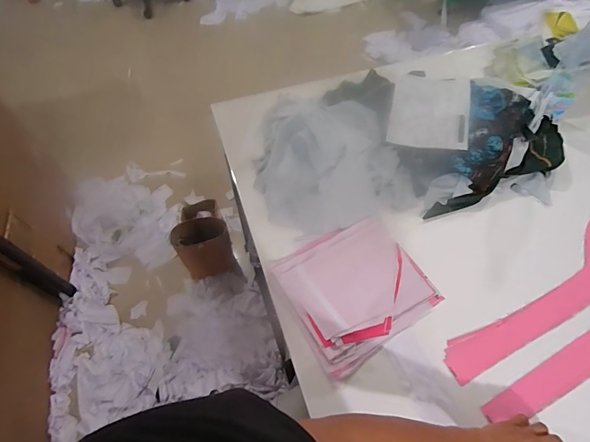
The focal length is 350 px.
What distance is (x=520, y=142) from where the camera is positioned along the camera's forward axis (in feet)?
2.76

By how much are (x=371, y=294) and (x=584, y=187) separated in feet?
2.04

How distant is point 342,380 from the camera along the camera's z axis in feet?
2.02

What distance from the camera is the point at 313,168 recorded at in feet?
2.56

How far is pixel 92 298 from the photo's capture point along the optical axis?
1.57 meters

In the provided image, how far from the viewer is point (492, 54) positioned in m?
1.14

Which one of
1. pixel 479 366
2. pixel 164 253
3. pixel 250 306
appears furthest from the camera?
pixel 164 253

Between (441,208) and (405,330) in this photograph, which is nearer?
(405,330)

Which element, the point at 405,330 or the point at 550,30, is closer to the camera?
the point at 405,330

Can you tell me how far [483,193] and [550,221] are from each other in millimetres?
152

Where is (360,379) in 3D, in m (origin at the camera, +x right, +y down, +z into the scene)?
(0.117, 0.284, 0.620)

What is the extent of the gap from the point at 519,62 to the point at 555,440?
0.95 m

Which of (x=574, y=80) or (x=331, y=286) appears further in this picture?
(x=574, y=80)

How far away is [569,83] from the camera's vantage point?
34.61 inches

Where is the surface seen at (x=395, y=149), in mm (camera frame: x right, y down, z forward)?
(247, -176, 853)

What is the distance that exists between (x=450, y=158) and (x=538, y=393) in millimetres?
503

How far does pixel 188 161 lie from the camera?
2.04 metres

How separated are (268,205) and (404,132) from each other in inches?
15.00

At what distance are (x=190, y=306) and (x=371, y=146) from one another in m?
1.14

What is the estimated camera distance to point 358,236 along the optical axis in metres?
0.76

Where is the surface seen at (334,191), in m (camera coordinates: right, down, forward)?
(0.088, -0.066, 0.782)

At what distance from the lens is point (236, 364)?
1.40m

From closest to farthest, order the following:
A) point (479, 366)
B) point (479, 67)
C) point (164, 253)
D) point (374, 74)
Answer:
point (479, 366)
point (374, 74)
point (479, 67)
point (164, 253)
